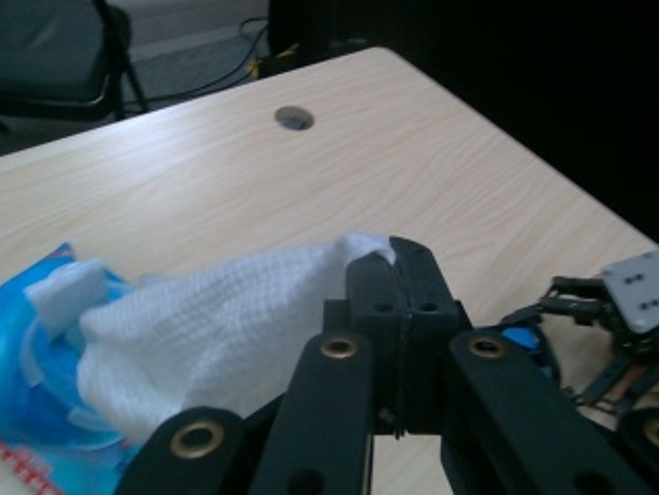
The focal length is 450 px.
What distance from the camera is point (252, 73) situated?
1774mm

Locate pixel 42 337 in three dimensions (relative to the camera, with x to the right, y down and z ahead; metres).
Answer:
(-0.168, 0.053, 0.266)

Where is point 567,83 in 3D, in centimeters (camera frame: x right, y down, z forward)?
(46.3, -31.9, 84.9)

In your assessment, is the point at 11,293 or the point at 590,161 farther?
the point at 590,161

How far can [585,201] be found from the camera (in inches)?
22.18

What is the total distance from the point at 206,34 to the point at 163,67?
0.285m

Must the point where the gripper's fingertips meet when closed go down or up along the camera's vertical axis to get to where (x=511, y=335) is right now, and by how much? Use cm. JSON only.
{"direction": "down", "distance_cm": 6.9}

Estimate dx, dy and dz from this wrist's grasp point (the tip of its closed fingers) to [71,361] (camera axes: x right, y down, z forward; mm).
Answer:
(-164, 59, 152)

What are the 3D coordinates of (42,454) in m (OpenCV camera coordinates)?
(-0.171, 0.123, 0.269)

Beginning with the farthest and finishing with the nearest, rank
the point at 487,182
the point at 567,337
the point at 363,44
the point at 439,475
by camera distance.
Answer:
the point at 363,44
the point at 487,182
the point at 567,337
the point at 439,475

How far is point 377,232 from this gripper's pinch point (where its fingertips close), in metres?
0.355

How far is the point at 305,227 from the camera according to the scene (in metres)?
0.450

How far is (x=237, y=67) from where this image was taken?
179.9 cm

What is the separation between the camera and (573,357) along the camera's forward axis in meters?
0.414

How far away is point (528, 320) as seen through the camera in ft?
1.276

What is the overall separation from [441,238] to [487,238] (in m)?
0.056

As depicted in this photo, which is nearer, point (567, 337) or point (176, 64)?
point (567, 337)

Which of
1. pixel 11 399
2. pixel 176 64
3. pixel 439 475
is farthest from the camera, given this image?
pixel 176 64

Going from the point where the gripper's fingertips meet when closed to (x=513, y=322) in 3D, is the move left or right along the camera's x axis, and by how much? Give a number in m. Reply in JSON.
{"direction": "right", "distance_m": 0.150}

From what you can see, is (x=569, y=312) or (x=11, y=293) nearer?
(x=11, y=293)

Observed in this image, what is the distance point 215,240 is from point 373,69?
0.393 m

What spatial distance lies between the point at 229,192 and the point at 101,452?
0.866 ft

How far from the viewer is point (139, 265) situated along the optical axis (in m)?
0.391

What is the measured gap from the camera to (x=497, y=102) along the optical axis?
99.7 centimetres

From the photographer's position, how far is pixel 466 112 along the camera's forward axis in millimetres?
637

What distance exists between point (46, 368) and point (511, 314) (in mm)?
355

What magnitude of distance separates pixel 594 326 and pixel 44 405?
18.44 inches
